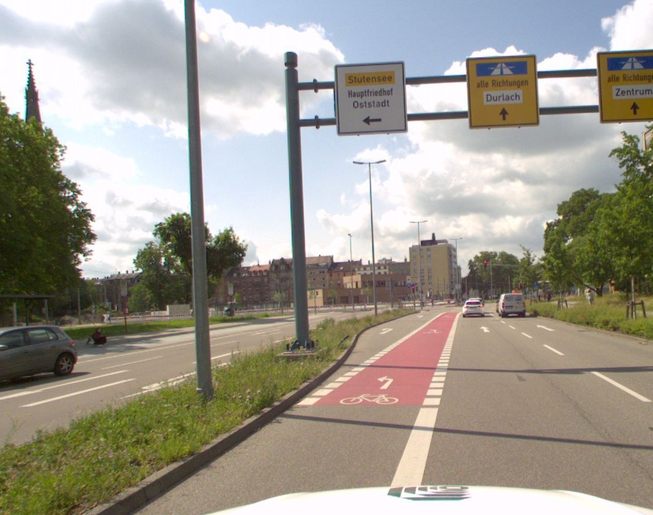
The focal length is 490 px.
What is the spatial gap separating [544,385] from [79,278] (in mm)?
56741

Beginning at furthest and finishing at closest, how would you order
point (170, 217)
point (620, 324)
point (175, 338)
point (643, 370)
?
point (170, 217)
point (175, 338)
point (620, 324)
point (643, 370)

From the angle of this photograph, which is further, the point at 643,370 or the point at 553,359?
the point at 553,359

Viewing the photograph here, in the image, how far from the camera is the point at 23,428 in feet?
25.4

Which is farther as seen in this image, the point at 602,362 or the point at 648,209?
the point at 648,209

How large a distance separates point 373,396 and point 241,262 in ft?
159

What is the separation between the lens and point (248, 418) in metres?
6.07

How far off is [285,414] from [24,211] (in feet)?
123

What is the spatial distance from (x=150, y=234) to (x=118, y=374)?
39.9 m

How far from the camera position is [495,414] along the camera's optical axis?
19.4 feet

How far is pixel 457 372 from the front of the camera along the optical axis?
975cm

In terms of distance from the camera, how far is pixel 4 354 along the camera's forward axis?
13744 millimetres

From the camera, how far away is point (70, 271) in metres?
55.8

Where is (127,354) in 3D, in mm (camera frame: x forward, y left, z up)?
(22993, 8209, -4196)

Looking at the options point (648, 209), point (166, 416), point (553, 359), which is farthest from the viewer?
point (648, 209)

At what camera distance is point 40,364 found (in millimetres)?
14680

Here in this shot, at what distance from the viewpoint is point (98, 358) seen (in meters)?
21.1

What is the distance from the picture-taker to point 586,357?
35.7 ft

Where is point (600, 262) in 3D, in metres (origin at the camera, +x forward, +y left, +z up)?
(40.28, -24.35, -0.31)

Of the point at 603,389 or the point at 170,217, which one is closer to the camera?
the point at 603,389

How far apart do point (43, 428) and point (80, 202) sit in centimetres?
4226

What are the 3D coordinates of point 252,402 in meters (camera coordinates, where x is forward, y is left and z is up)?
(6.59, 0.89, -1.88)

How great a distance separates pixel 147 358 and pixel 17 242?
20.9 m
